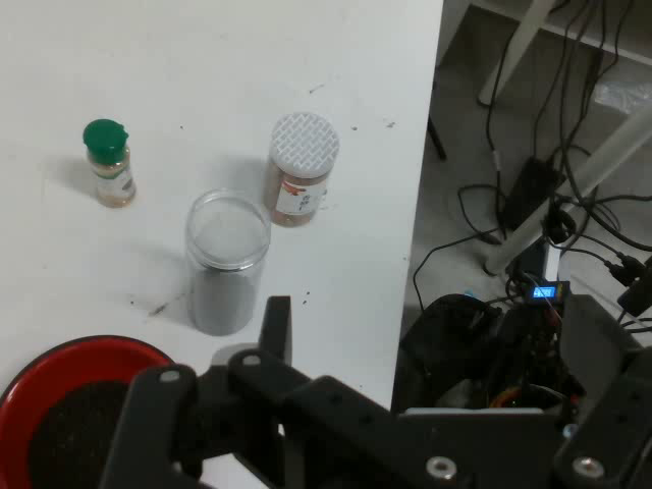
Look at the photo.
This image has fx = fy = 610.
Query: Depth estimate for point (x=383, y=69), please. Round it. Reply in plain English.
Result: Its depth is about 78 cm.
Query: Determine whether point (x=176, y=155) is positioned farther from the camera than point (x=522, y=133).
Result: No
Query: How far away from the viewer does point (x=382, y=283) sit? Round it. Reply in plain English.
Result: Close to 65 cm.
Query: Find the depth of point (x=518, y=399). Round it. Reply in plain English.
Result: Roughly 86 cm.
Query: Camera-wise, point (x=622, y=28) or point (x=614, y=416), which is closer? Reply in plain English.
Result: Should be point (x=614, y=416).
